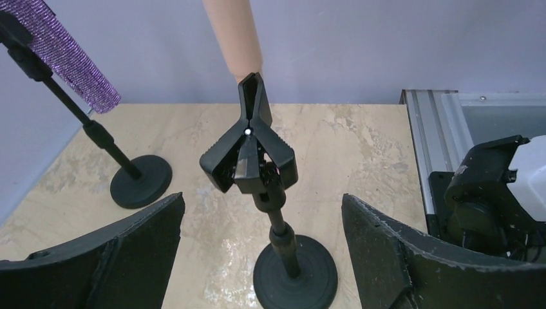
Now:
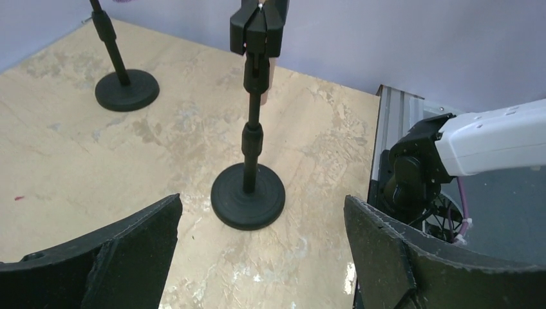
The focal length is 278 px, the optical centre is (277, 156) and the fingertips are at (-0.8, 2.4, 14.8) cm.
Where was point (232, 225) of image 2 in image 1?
out of view
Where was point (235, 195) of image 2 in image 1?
[280, 283]
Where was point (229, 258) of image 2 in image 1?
out of view
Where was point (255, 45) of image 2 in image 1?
[251, 188]
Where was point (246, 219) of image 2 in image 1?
out of view
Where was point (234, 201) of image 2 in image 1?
[280, 292]
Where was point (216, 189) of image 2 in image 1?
[258, 278]
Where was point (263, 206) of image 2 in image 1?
[314, 292]
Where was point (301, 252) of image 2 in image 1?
out of view
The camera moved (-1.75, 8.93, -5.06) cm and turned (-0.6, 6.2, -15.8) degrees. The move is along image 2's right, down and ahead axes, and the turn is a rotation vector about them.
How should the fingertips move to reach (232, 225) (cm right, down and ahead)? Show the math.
Match in image 1: out of view, so can't triangulate
Depth by eye ≈ 37.8 cm
Right of the camera = (x − centre x) × depth / focal length = (232 − 277) × 37.8 / 278 = -6.1 cm
Down from the camera = (y − centre y) × depth / focal length = (225 − 156) × 37.8 / 278 = 9.4 cm
From the fingertips = (right, down, depth) − fingertips = (-6.1, 9.4, 37.8) − (-0.8, 2.4, 14.8) = (-5.3, 7.0, 23.0) cm
Between the fingers? no
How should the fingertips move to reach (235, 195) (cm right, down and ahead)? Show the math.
Match in image 1: (280, 283)
Lens distortion: small
With the camera's turn undone = (280, 283) rotated by (0.6, -6.2, 15.8) degrees = (216, 273)
Shift in y = 273 − 195 = 78 px
Pixels from centre = 273 − 156 = 117 px
Depth = (focal length × move down − pixels from centre × move ahead) / shift = (278 × 8.93 − 117 × (-5.06)) / 78 = (2482.54 − (-592.02)) / 78 = 3074.56 / 78 = 39.4 cm
Right of the camera = (x − centre x) × depth / focal length = (235 − 277) × 39.4 / 278 = -6.0 cm
Down from the camera = (y − centre y) × depth / focal length = (195 − 156) × 39.4 / 278 = 5.5 cm
From the fingertips = (right, down, depth) − fingertips = (-6.0, 5.5, 39.4) − (-0.8, 2.4, 14.8) = (-5.2, 3.1, 24.6) cm
Between the fingers? no
